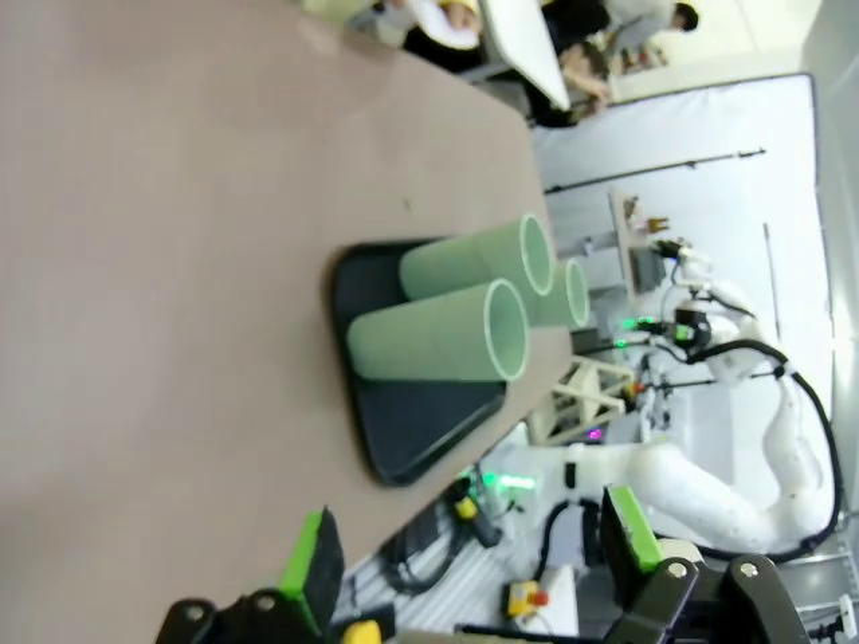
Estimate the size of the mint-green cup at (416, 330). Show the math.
Actual span ≈ 17.1 cm
Edge pixels: (348, 330), (526, 330)
Span in pixels = 526 - 348 = 178 px
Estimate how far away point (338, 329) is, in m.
0.465
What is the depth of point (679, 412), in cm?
254.1
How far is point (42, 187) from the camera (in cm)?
23.6
